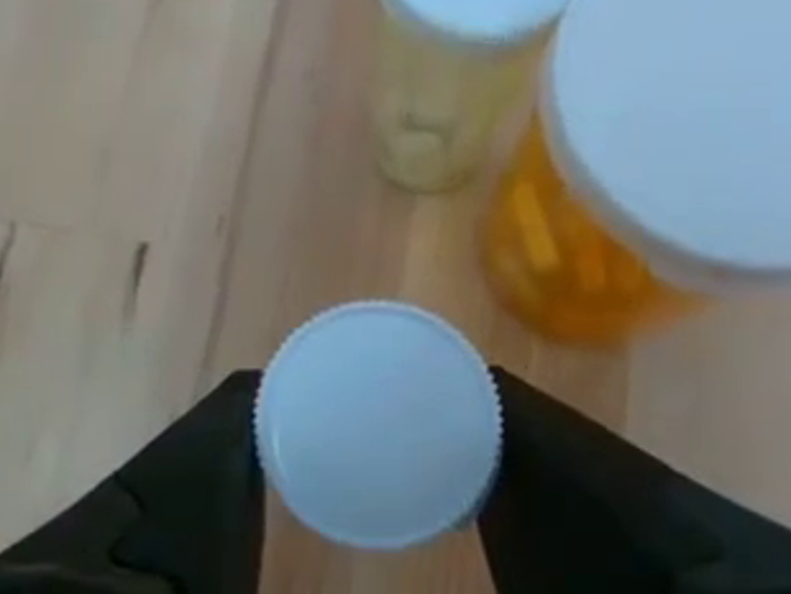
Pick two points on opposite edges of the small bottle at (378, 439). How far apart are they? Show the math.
Physical size ≈ 2.8 cm
Endpoints: (378, 300), (378, 549)
Apparent size = 549 − 300 = 249 px
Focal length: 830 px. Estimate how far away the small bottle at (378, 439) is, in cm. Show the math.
Distance = focal length × physical size ÷ apparent size = 830 × 2.8 ÷ 249 = 9.3 cm
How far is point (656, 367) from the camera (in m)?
0.151
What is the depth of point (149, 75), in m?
0.170
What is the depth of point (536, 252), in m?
0.130
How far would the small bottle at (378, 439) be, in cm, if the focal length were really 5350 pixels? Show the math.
Distance = focal length × physical size ÷ apparent size = 5350 × 2.8 ÷ 249 = 60.2 cm
